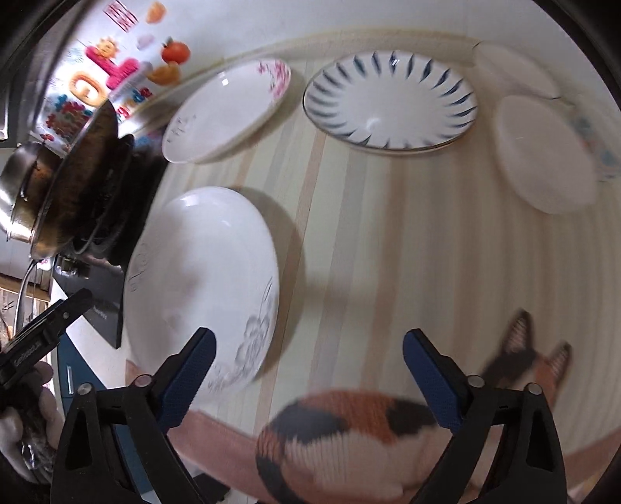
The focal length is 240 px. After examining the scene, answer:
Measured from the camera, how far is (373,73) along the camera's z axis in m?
0.217

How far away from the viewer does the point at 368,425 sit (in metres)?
0.144

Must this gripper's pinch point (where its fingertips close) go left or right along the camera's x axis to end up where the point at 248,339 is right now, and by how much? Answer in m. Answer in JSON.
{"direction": "left", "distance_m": 0.050}

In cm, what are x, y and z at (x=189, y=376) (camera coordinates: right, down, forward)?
(-4.6, 4.3, 7.7)

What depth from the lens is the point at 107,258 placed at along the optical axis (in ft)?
0.926

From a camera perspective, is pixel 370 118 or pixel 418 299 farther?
pixel 370 118

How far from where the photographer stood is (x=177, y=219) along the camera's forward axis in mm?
240

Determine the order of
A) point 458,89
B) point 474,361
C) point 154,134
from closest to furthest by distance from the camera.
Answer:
point 474,361, point 458,89, point 154,134

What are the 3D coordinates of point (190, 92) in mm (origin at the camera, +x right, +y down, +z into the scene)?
(-215, -309, 313)

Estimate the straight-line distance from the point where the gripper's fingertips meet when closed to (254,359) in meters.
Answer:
0.063

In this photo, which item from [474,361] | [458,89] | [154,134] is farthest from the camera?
[154,134]

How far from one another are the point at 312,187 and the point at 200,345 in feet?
0.521

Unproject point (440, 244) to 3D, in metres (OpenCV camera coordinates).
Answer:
(0.098, -0.014, 0.160)

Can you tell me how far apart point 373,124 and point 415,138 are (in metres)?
0.044

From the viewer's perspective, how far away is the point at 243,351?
7.17 inches

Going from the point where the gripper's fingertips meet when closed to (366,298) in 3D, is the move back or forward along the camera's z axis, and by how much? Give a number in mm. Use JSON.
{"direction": "forward", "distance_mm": 38}

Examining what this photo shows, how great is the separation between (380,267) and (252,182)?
0.146 meters

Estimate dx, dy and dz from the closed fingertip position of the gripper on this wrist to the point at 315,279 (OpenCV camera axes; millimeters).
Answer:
(4, -24, 53)

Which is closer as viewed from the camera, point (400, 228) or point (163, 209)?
point (400, 228)

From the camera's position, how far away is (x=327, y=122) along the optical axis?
0.671 feet

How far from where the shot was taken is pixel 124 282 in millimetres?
256

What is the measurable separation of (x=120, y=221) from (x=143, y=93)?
292 mm

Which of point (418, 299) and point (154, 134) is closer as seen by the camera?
point (418, 299)

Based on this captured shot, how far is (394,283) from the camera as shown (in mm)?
164

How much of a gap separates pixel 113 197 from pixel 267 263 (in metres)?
0.275

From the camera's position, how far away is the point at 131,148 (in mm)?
274

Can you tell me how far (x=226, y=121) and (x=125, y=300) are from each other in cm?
26.2
